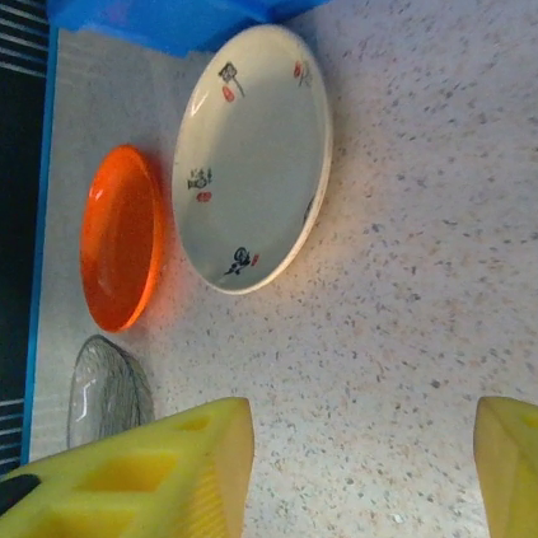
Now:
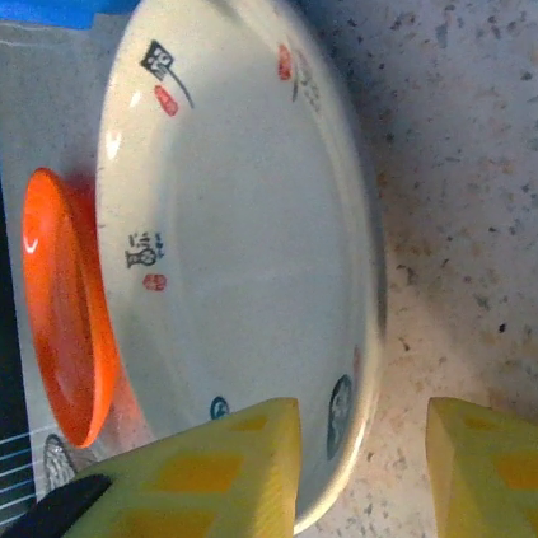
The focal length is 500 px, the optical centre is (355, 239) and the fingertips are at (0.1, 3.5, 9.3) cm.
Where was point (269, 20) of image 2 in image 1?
[294, 50]
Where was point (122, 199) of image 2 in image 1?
[190, 149]
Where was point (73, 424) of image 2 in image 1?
[112, 312]
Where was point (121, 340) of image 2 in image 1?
[181, 229]
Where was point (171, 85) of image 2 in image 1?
[232, 86]
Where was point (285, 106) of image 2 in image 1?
[294, 89]
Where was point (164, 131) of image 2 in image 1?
[224, 110]
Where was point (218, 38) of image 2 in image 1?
[265, 60]
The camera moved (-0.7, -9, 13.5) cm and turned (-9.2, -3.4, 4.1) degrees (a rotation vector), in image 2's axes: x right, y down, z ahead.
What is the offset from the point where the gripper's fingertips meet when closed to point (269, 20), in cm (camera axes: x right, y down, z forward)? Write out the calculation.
Same point in image 1: (294, 50)
Lens distortion: small
Corrected for the turn = (294, 50) rotated by (9.2, 3.4, -4.1) degrees = (303, -43)
Shift in y = -43 - 20 = -63 px
Pixels from centre = -43 - 239 = -282 px
Depth = (focal length * move down - pixels from centre * move ahead) / shift = (500 * (-9) - (-282) * 13.5) / (-63) = (-4500 - (-3807)) / (-63) = -693 / (-63) = 11.0 cm
Right of the camera = (x - centre x) * depth / focal length = (269 - 355) * 11.0 / 500 = -1.9 cm
Down from the camera = (y - centre y) * depth / focal length = (20 - 239) * 11.0 / 500 = -4.8 cm
From the fingertips = (right, down, depth) - fingertips = (-1.9, -4.8, 11.0) - (0.1, 3.5, 9.3) = (-2.0, -8.3, 1.7) cm
Between the fingers? no
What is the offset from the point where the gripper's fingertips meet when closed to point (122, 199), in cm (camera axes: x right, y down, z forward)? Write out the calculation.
Same point in image 1: (190, 149)
Lens distortion: small
Corrected for the turn = (190, 149) rotated by (9.2, 3.4, -4.1) degrees = (207, 77)
Shift in y = 77 - 199 = -122 px
Pixels from centre = 77 - 239 = -162 px
Depth = (focal length * move down - pixels from centre * move ahead) / shift = (500 * (-9) - (-162) * 13.5) / (-122) = (-4500 - (-2187)) / (-122) = -2313 / (-122) = 19.0 cm
Right of the camera = (x - centre x) * depth / focal length = (122 - 355) * 19.0 / 500 = -8.9 cm
Down from the camera = (y - centre y) * depth / focal length = (199 - 239) * 19.0 / 500 = -1.5 cm
From the fingertips = (right, down, depth) - fingertips = (-8.9, -1.5, 19.0) - (0.1, 3.5, 9.3) = (-9.0, -5.0, 9.7) cm
Between the fingers? no
